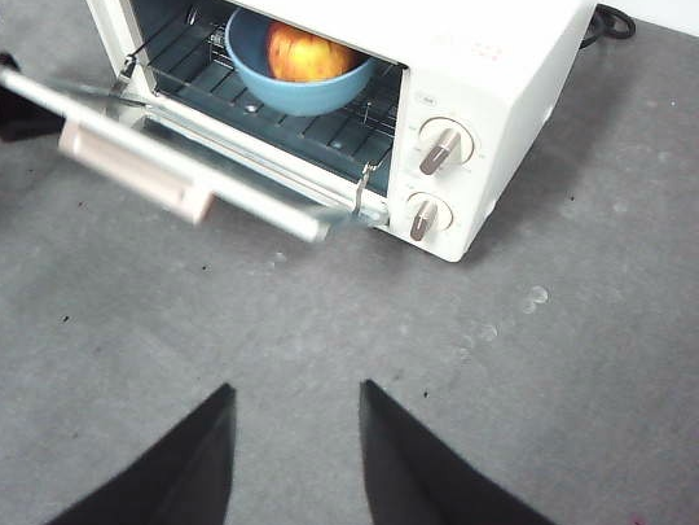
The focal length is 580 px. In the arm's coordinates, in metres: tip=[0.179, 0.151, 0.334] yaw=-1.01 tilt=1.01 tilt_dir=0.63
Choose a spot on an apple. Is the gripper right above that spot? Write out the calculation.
Apple: pixel (307, 51)
Where the gripper would land: below the picture
Offset right in the picture ≈ -0.007 m
Offset up in the picture ≈ 0.314 m
Picture right, in the arm's axes = (cos(yaw), sin(yaw)) = (cos(-1.01), sin(-1.01)) = (0.532, -0.847)
Picture up, in the arm's axes = (-sin(yaw), cos(yaw)) = (0.847, 0.532)
Move = offset right × picture right + offset up × picture up = -0.007 × (0.532, -0.847) + 0.314 × (0.847, 0.532) = (0.262, 0.173) m
Target = tip + move = (0.179, 0.151) + (0.262, 0.173) = (0.441, 0.324) m
Length of the move = √(0.262² + 0.173²) = 0.314 m
Lined up (within 0.02 m)? 0.314 ≥ 0.02, so no
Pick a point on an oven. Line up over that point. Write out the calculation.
Oven: pixel (479, 69)
Where the gripper would land: below the picture
Offset right in the picture ≈ 0.093 m
Offset up in the picture ≈ 0.239 m
Picture right, in the arm's axes = (cos(yaw), sin(yaw)) = (cos(-1.01), sin(-1.01)) = (0.532, -0.847)
Picture up, in the arm's axes = (-sin(yaw), cos(yaw)) = (0.847, 0.532)
Move = offset right × picture right + offset up × picture up = 0.093 × (0.532, -0.847) + 0.239 × (0.847, 0.532) = (0.252, 0.048) m
Target = tip + move = (0.179, 0.151) + (0.252, 0.048) = (0.431, 0.199) m
Length of the move = √(0.252² + 0.048²) = 0.257 m
Lined up already (within 0.02 m)? 0.257 ≥ 0.02, so no
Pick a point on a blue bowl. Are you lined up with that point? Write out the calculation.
Blue bowl: pixel (303, 96)
Where the gripper would land: below the picture
Offset right in the picture ≈ -0.012 m
Offset up in the picture ≈ 0.296 m
Picture right, in the arm's axes = (cos(yaw), sin(yaw)) = (cos(-1.01), sin(-1.01)) = (0.532, -0.847)
Picture up, in the arm's axes = (-sin(yaw), cos(yaw)) = (0.847, 0.532)
Move = offset right × picture right + offset up × picture up = -0.012 × (0.532, -0.847) + 0.296 × (0.847, 0.532) = (0.244, 0.168) m
Target = tip + move = (0.179, 0.151) + (0.244, 0.168) = (0.423, 0.319) m
Length of the move = √(0.244² + 0.168²) = 0.296 m
Lined up (within 0.02 m)? 0.296 ≥ 0.02, so no
